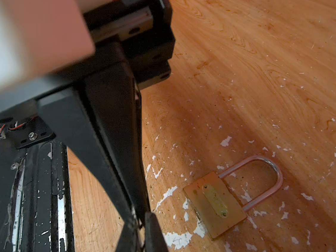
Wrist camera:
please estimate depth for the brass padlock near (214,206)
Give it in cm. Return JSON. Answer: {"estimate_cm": 22.3}
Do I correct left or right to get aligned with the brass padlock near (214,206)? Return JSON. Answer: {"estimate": "right"}
